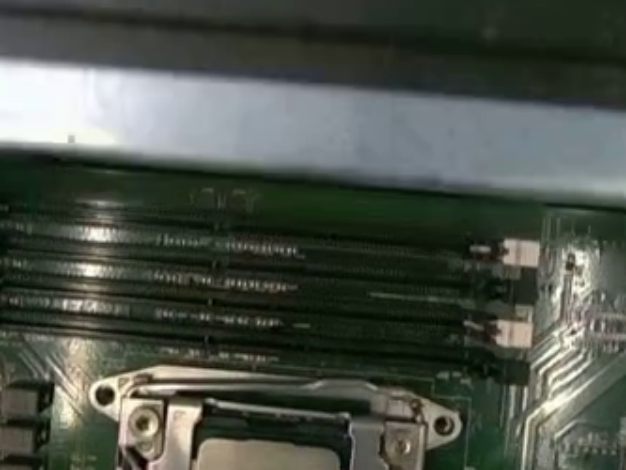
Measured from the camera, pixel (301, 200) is 21 centimeters away.
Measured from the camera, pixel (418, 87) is 6 centimeters away.
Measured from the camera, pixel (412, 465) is 20 centimeters away.
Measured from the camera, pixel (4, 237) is 20 centimeters away.
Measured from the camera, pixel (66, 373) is 20 centimeters away.
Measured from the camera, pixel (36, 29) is 6 centimeters away.
